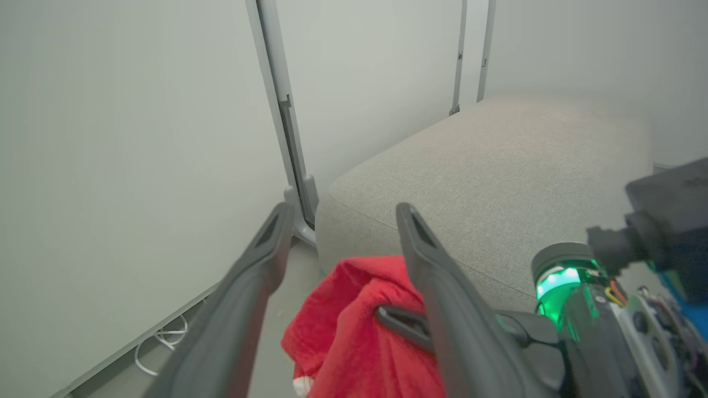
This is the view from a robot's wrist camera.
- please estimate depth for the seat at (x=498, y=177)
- 50.5 cm
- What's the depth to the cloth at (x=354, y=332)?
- 13.0 cm
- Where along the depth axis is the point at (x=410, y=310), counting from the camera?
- 13.5 cm
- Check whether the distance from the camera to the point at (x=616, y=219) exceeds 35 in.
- No
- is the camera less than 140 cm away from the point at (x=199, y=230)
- Yes
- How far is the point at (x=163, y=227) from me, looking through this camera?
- 59.0 cm
